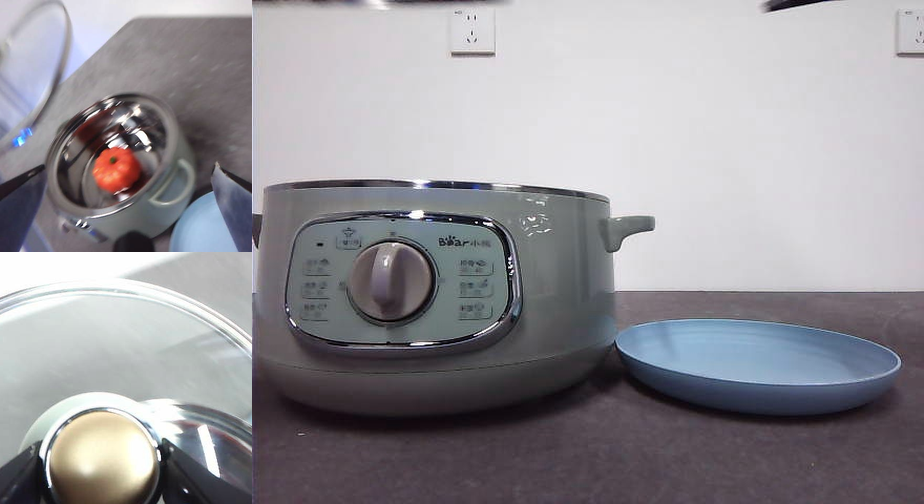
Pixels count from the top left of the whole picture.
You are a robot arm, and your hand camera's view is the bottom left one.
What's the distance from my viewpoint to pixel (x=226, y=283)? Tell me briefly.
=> Looks like 0.802 m.
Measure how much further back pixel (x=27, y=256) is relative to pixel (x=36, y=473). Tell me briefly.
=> About 0.581 m further away.
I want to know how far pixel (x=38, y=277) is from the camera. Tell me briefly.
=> Somewhere near 0.725 m.
